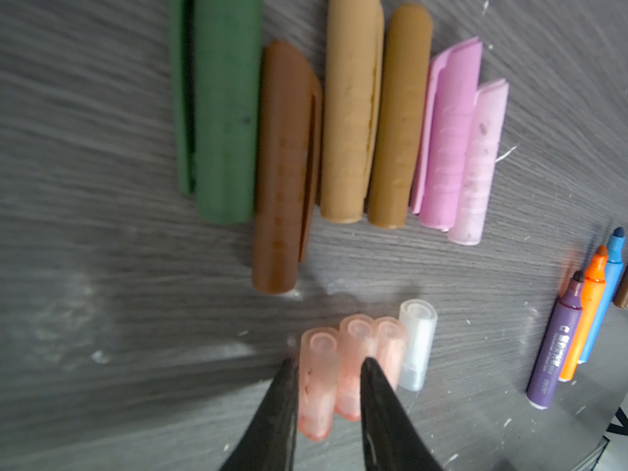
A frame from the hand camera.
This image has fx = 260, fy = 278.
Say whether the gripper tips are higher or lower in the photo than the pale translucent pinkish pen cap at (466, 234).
In the photo, the gripper tips appear lower than the pale translucent pinkish pen cap at (466, 234).
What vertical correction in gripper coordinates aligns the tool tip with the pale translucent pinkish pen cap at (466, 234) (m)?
Shift 0.036 m up.
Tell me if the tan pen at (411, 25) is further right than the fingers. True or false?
True.
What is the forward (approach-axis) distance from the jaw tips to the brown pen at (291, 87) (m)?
Around 0.006 m forward.
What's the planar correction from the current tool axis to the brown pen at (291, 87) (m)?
It's 0.008 m left and 0.087 m up in the gripper's frame.
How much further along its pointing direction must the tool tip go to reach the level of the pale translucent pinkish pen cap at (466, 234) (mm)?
Approx. 33 mm.
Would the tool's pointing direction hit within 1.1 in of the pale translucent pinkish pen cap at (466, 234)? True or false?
False.
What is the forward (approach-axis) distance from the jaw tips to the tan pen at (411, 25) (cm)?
Looks like 2.4 cm.
